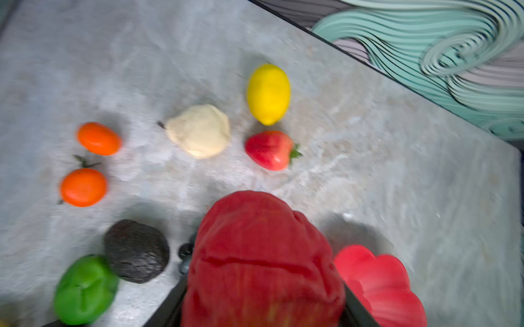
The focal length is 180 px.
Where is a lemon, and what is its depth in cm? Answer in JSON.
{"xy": [268, 86], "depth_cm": 26.4}
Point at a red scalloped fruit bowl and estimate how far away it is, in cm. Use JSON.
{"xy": [375, 278], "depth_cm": 31.6}
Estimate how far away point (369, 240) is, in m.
0.35
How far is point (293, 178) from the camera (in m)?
0.32
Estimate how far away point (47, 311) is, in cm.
21.5
